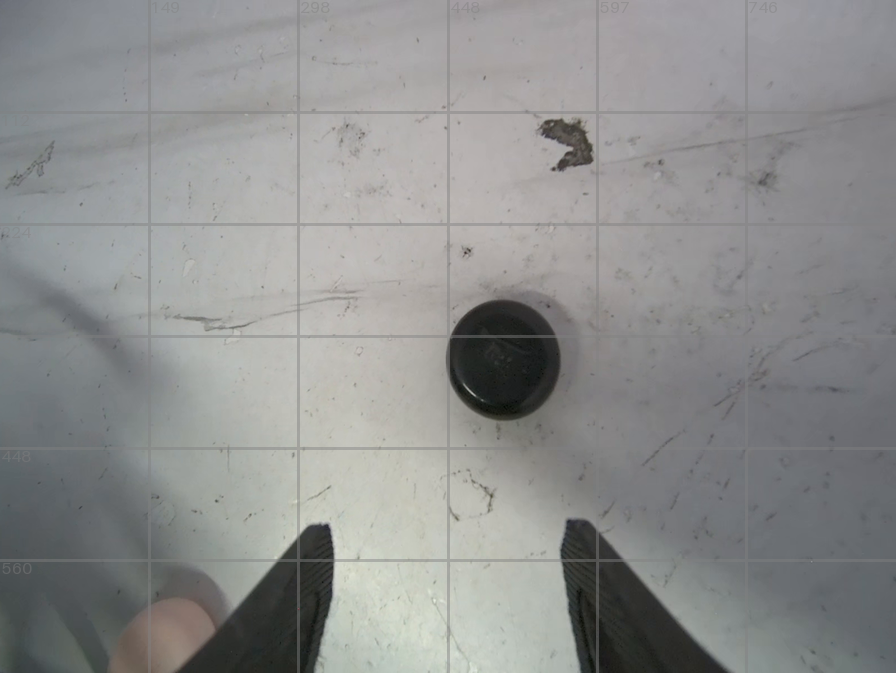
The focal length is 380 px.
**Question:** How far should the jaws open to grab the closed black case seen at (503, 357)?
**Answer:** 4.8 centimeters

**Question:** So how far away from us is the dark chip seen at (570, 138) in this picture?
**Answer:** 19.2 centimeters

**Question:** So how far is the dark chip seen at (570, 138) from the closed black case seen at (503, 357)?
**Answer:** 11.4 centimeters

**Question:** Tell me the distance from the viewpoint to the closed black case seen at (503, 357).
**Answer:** 15.9 centimeters

